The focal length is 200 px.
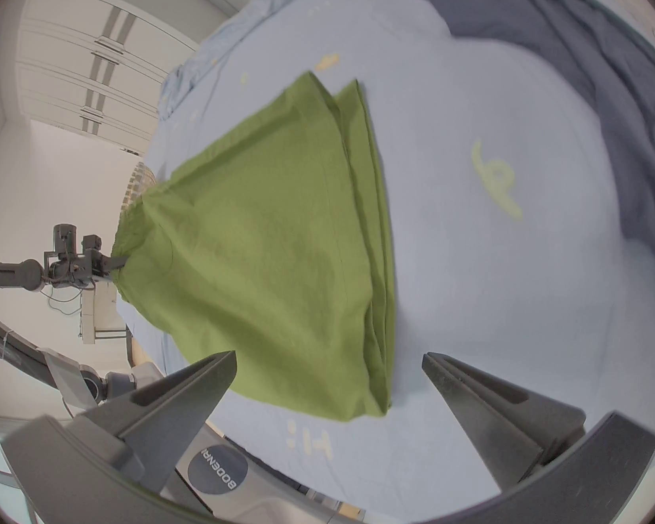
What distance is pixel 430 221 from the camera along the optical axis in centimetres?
11.4

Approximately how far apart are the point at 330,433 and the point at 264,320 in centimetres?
10.3

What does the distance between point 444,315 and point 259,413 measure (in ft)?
0.61

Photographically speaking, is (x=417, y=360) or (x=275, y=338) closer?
(x=417, y=360)

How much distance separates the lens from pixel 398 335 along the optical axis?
116mm

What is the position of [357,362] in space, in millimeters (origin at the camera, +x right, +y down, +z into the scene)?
(18, 62, 119)

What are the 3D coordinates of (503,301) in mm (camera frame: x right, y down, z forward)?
(94, 21, 88)

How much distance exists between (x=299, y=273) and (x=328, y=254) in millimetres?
27

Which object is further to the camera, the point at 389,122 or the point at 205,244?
the point at 205,244

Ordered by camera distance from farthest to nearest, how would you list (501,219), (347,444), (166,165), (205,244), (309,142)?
1. (166,165)
2. (205,244)
3. (309,142)
4. (347,444)
5. (501,219)

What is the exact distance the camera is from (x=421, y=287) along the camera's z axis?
113 millimetres

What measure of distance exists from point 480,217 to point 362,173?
0.272 feet

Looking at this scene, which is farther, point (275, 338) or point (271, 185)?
point (271, 185)

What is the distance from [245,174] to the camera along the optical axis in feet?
0.63

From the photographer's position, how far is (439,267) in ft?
0.36

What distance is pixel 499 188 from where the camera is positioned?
9.3 centimetres

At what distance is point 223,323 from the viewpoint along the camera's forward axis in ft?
0.57

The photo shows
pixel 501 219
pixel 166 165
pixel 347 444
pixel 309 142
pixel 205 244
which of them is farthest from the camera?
pixel 166 165

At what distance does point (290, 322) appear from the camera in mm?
147

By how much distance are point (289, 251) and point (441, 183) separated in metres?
0.12

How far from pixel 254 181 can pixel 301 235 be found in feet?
0.27

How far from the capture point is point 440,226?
11.1 cm

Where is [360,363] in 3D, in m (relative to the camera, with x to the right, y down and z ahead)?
(0.020, 0.062, 0.118)
